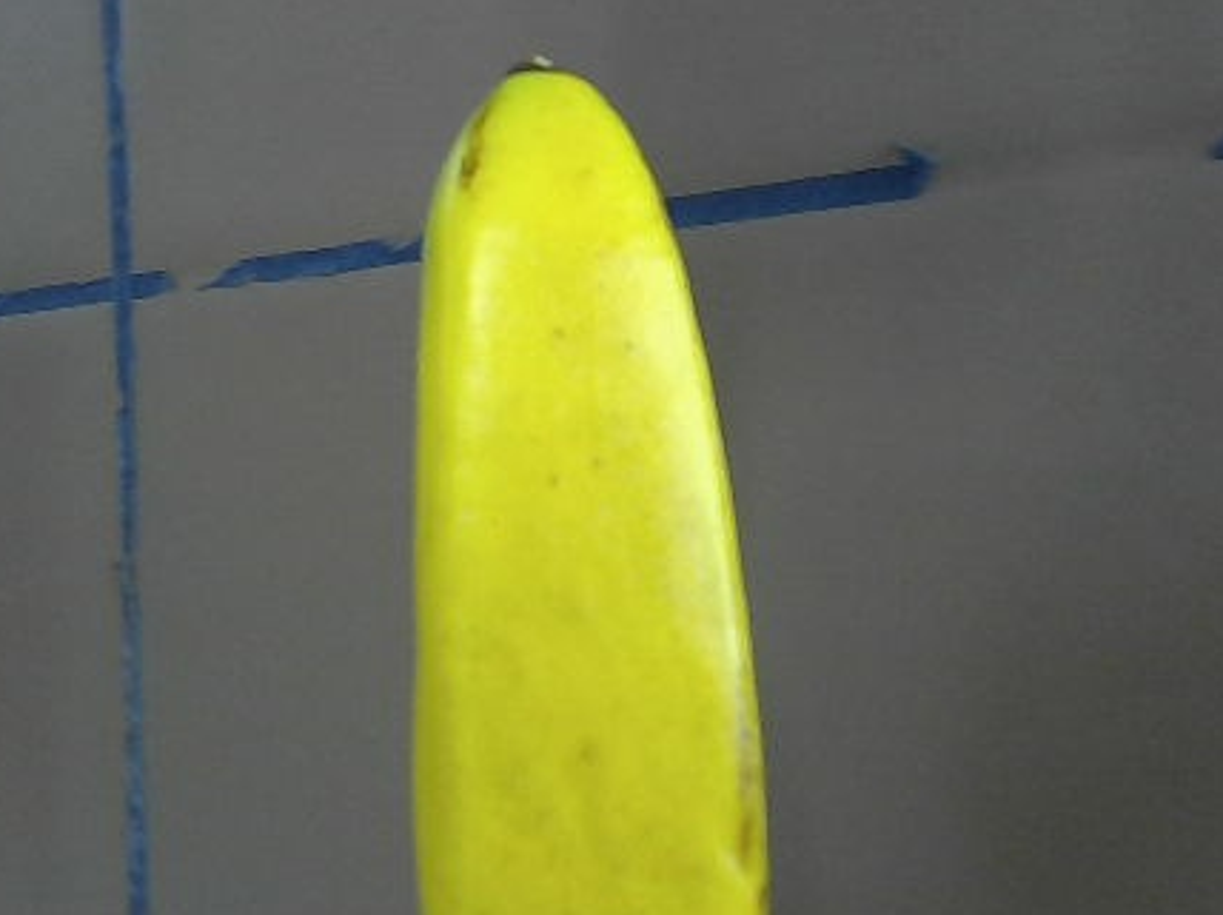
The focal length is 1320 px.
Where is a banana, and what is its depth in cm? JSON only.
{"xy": [591, 771], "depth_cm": 11.7}
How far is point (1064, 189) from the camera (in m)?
0.36
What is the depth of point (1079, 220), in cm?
35.4
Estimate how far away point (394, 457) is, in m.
0.46
